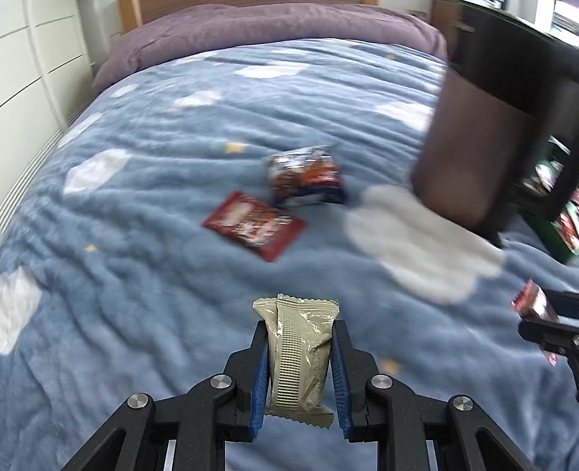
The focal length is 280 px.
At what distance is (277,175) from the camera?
268 millimetres

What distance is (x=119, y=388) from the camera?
17.1cm

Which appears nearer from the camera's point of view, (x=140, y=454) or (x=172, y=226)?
(x=140, y=454)

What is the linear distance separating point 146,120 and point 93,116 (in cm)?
33.8

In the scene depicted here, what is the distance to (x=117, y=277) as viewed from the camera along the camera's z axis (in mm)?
234

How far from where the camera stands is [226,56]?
0.752 metres

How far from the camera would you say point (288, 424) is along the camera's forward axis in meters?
0.157

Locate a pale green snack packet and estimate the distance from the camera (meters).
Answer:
(297, 359), 0.098 meters

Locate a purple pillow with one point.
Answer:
[275, 30]

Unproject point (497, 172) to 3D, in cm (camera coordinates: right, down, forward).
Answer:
(19.2, -6.3, 19.9)

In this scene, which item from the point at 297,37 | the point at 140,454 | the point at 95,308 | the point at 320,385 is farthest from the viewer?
the point at 297,37

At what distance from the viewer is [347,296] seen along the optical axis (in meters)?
0.211

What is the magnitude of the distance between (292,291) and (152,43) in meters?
1.209

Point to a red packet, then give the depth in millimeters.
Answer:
(252, 224), 259 millimeters

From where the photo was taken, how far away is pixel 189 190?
30.4 centimetres

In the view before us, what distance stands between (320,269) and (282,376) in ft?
0.459

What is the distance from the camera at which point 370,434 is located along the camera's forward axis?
0.059 metres

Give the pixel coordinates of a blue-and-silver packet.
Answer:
(307, 175)

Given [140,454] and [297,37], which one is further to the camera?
[297,37]

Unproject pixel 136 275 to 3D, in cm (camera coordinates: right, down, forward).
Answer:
(-14.8, 3.6, 23.6)

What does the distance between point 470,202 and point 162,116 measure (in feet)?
1.745
